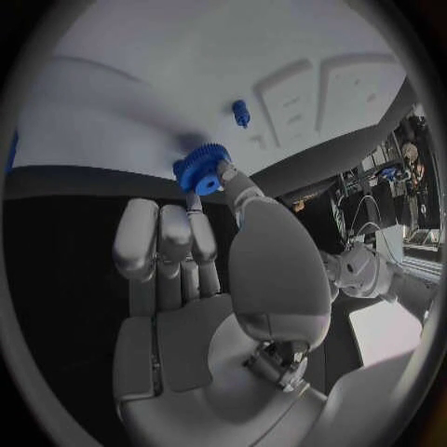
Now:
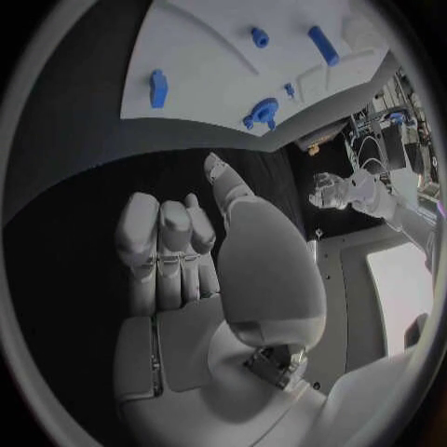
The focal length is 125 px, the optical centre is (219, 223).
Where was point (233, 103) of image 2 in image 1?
[133, 142]
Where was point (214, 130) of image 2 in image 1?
[136, 180]
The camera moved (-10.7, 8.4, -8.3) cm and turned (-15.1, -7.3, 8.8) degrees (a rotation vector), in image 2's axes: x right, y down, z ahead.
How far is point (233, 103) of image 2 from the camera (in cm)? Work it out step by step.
Match in image 1: (133, 142)
Lens distortion: too large to triangulate
Depth ≈ 17.2 cm
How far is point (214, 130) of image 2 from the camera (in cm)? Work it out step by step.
Match in image 1: (136, 180)
Lens distortion: too large to triangulate
Depth ≈ 24.7 cm
